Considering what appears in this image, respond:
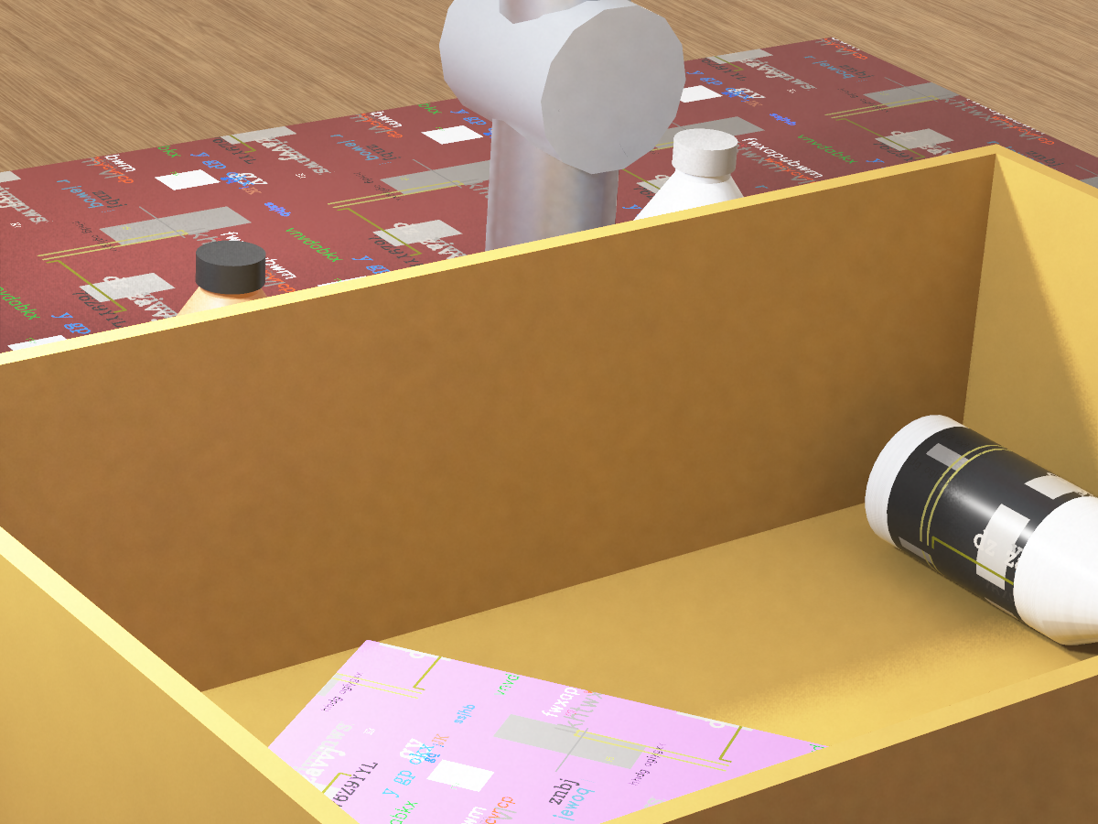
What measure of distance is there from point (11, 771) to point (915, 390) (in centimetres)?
57.6

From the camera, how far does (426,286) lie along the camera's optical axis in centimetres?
135.8

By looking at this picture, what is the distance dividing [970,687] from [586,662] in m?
0.17

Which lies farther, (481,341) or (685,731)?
(481,341)

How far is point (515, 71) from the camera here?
1.59m

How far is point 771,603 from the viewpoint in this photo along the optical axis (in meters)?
1.47

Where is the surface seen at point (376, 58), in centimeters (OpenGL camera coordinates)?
(-23.6, 48.4, -450.9)

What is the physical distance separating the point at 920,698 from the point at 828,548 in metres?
0.14

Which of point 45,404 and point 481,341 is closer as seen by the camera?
point 45,404

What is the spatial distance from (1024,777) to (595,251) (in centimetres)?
40.8

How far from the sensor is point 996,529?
4.733 ft

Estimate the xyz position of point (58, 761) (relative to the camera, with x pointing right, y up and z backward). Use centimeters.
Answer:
(-16.4, -11.7, -110.0)

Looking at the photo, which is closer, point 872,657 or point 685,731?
point 685,731

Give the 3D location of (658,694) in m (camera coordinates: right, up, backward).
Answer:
(0.046, -0.119, -1.388)

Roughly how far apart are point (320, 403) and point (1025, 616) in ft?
1.08

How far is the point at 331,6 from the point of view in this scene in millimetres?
4709

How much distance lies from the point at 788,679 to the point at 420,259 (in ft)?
1.64

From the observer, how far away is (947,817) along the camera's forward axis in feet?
3.46

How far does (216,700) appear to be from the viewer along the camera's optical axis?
1360 millimetres

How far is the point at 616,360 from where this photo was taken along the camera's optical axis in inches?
56.63

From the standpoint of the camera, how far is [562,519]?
4.772 feet
